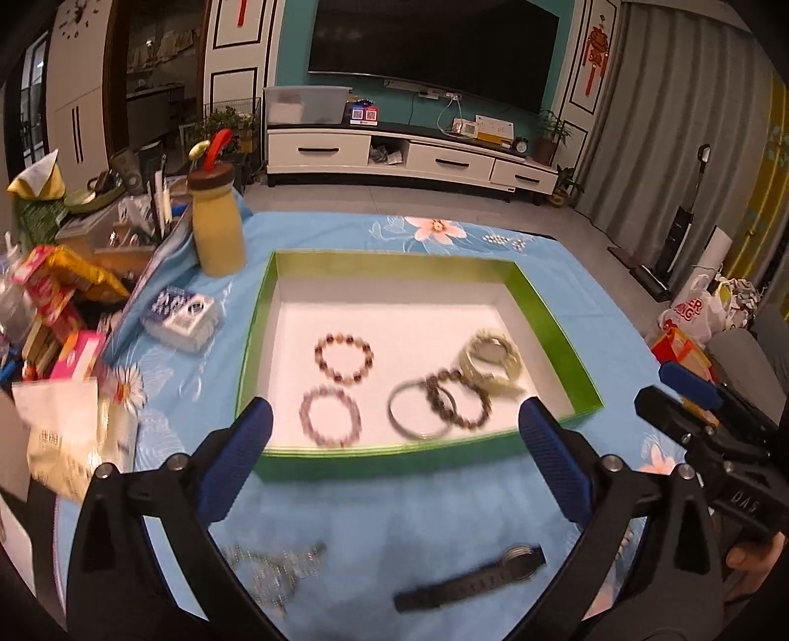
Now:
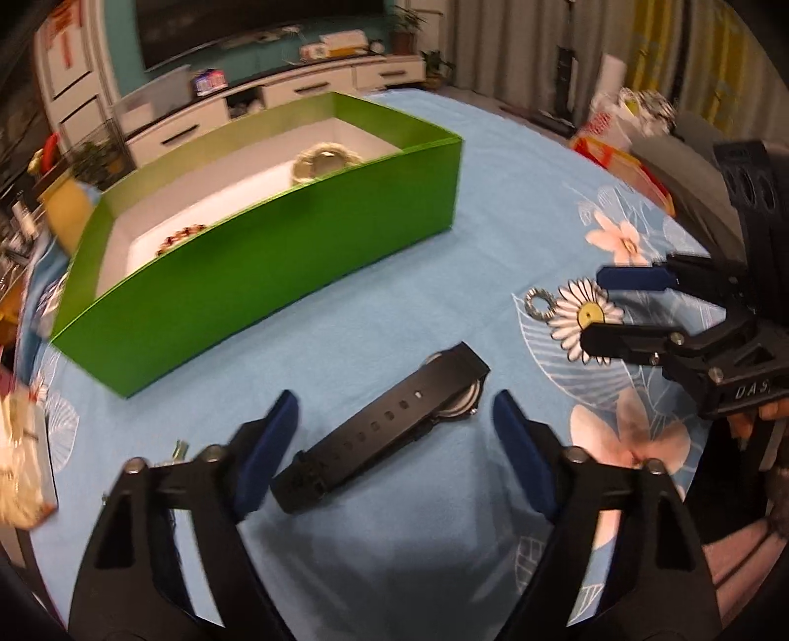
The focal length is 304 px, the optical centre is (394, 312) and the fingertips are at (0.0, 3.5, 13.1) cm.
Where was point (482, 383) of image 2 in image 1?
[537, 568]
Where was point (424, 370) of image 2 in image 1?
[512, 561]
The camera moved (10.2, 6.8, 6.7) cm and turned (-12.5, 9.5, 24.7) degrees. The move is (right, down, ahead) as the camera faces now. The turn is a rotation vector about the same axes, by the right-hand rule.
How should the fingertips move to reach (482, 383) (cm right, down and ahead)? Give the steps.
In image 1: (537, 568)
Lens distortion: too large to triangulate
Depth by eye: about 13.3 cm
Right of the camera: about 4.0 cm
Down from the camera: about 3.3 cm
Offset = (right, down, depth) - fingertips = (4.0, 3.3, 13.3) - (0.0, 3.5, 13.1) = (4.0, -0.2, 0.2) cm
Is that point where the fingertips would close? maybe
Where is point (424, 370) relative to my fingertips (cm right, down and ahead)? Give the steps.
In image 1: (512, 561)
Lens distortion: too large to triangulate
Depth by eye: about 12.4 cm
Right of the camera = (x - centre x) * depth / focal length = (424 - 394) * 12.4 / 304 = 1.2 cm
Down from the camera = (y - centre y) * depth / focal length = (370 - 312) * 12.4 / 304 = 2.4 cm
Offset = (right, down, depth) - fingertips = (1.2, 2.4, 12.4) - (0.0, 3.5, 13.1) = (1.2, -1.1, -0.7) cm
Is that point where the fingertips would close? maybe
